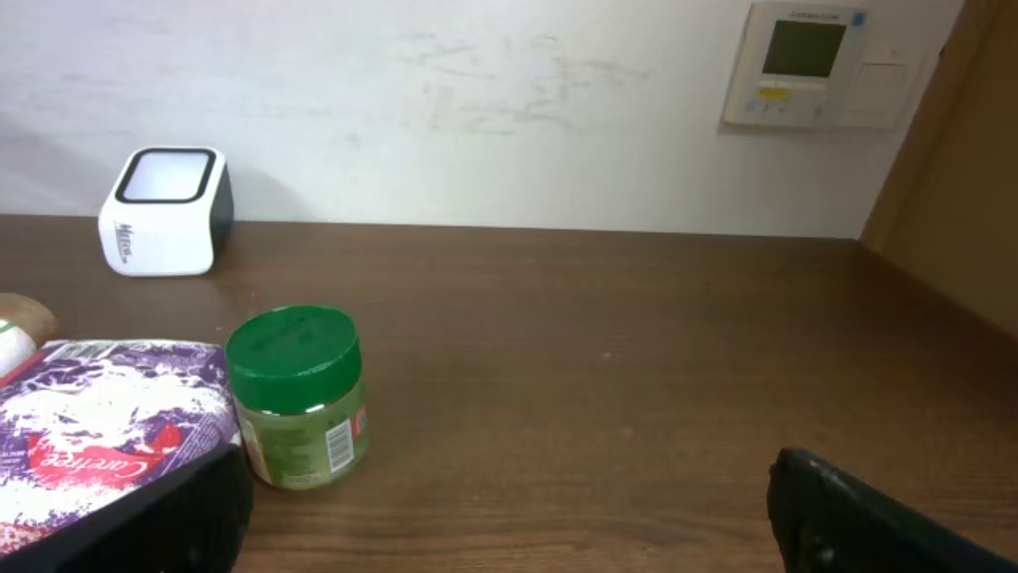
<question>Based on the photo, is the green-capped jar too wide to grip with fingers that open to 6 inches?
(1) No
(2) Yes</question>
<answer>(1)</answer>
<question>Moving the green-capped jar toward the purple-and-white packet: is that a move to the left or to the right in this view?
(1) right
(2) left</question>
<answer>(2)</answer>
